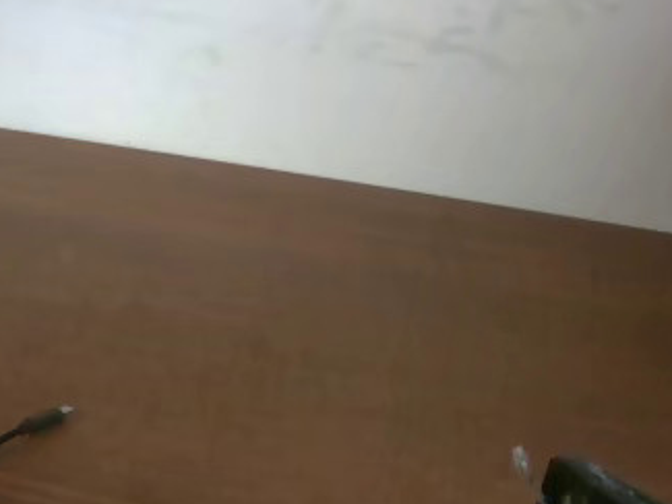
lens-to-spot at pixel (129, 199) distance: 52 cm
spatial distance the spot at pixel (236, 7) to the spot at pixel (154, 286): 27 cm
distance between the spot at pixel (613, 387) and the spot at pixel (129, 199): 36 cm
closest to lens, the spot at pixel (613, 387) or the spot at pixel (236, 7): The spot at pixel (613, 387)
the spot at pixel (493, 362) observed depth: 43 cm
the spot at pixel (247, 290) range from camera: 45 cm
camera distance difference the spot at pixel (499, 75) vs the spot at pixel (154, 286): 17 cm
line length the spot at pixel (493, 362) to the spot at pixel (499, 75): 28 cm
